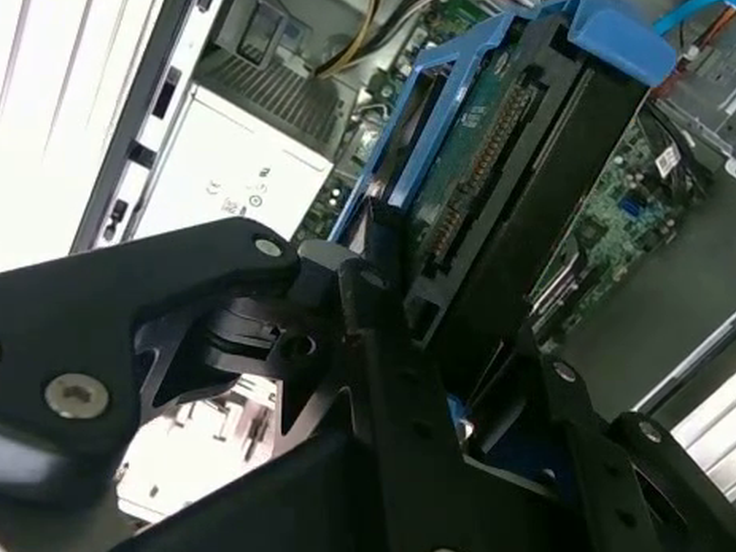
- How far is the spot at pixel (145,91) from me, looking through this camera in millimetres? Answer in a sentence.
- The estimated depth of the spot at pixel (145,91) from the camera is 305 millimeters.
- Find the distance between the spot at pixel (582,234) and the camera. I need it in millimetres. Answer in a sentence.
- The picture puts the spot at pixel (582,234) at a depth of 488 millimeters.
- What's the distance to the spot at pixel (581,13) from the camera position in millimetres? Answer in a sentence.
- The spot at pixel (581,13) lies at roughly 108 millimeters from the camera.
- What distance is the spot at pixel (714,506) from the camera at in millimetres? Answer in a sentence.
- The distance from the camera to the spot at pixel (714,506) is 100 millimeters.
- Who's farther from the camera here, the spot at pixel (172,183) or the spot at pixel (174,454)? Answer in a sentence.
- Between the spot at pixel (172,183) and the spot at pixel (174,454), the object deeper in the scene is the spot at pixel (174,454).
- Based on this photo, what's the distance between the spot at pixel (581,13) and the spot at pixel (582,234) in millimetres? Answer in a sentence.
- A string stretched from the spot at pixel (581,13) to the spot at pixel (582,234) would measure 402 millimeters.
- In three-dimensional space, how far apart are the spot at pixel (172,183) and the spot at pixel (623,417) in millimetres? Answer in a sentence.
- The real-world distance between the spot at pixel (172,183) and the spot at pixel (623,417) is approximately 280 millimeters.
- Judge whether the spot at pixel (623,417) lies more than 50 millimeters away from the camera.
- yes
